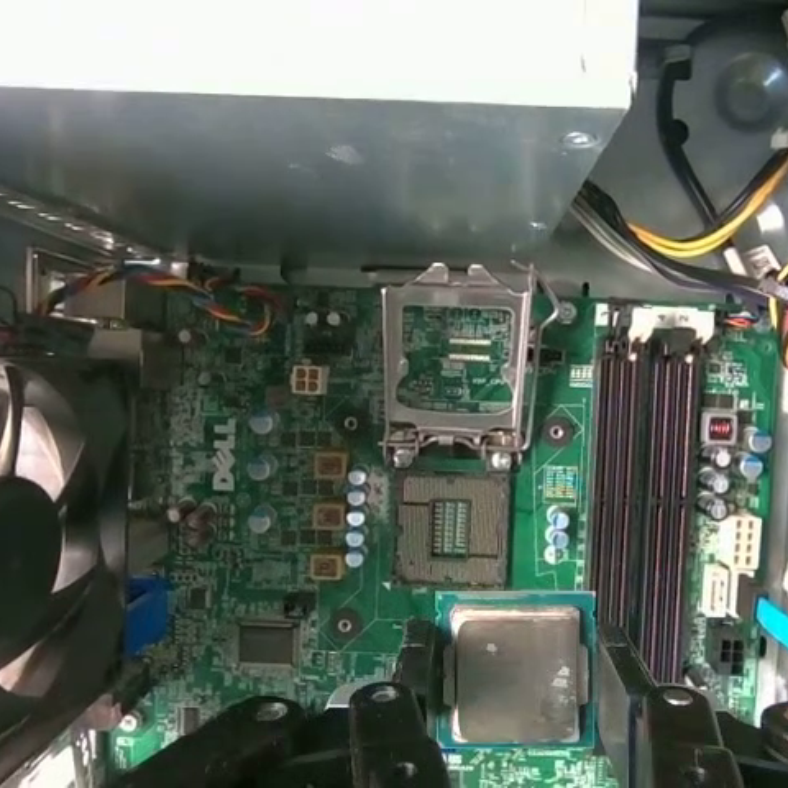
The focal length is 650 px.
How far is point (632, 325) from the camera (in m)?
0.223
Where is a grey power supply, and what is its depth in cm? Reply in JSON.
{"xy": [273, 115], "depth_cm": 10.2}
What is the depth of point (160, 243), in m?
0.212
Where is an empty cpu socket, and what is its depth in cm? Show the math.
Pixel: (455, 526)
Endpoints: (397, 527), (507, 531)
Size in pixels = sqrt((507 - 397)^2 + (531 - 527)^2) = 110 px
True size: about 4.0 cm
Depth = focal length * true size / size in pixels = 650 * 4.0 / 110 = 23.6 cm
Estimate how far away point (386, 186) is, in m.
0.139
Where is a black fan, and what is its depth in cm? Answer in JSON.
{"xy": [17, 526], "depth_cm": 14.2}
